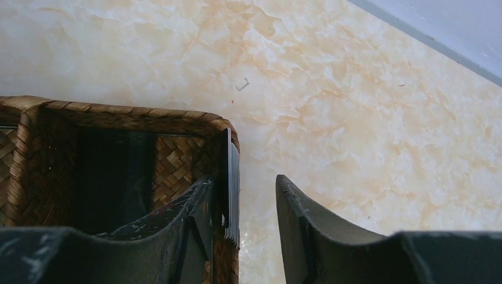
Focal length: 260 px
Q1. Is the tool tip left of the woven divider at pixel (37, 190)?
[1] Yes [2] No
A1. [2]

